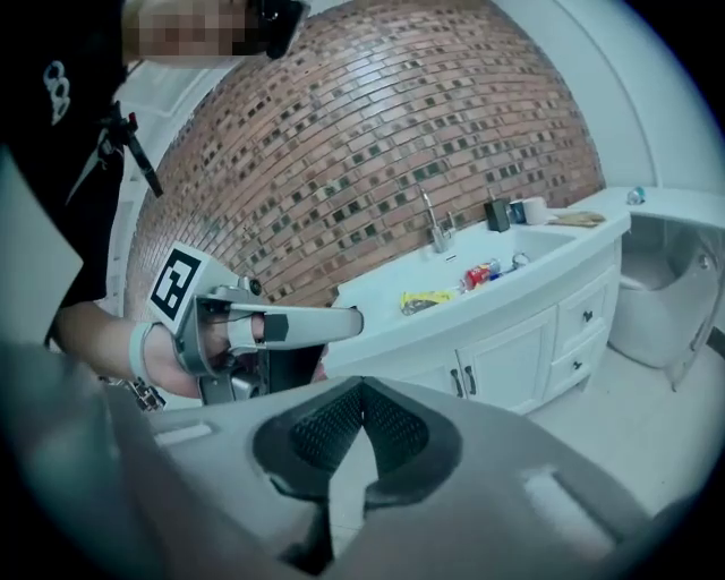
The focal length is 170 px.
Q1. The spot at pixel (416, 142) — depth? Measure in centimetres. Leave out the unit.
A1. 57.9

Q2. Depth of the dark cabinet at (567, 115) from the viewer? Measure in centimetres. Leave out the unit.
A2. Not in view.

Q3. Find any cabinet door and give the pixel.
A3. (483, 376)

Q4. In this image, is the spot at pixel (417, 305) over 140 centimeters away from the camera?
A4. No.

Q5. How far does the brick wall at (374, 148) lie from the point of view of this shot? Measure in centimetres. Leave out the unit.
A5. 61.1

